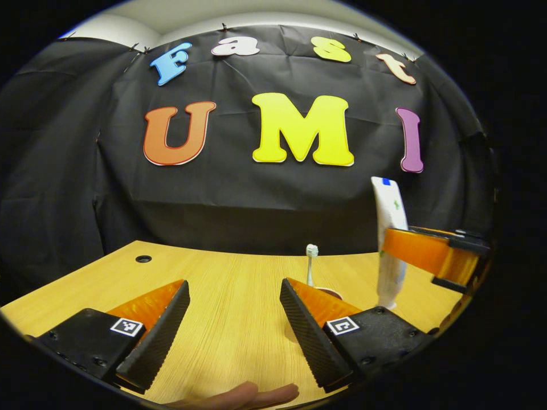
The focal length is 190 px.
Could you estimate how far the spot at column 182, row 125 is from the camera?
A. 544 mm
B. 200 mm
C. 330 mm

A. 544 mm

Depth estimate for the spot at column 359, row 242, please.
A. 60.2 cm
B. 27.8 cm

A. 60.2 cm

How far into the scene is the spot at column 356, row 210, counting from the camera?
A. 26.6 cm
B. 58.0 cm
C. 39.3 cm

B. 58.0 cm

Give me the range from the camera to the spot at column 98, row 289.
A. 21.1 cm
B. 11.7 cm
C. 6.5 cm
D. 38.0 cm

A. 21.1 cm

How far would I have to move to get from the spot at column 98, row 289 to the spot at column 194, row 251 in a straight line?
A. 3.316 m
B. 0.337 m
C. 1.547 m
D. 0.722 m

B. 0.337 m

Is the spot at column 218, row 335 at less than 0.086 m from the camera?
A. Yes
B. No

B. No

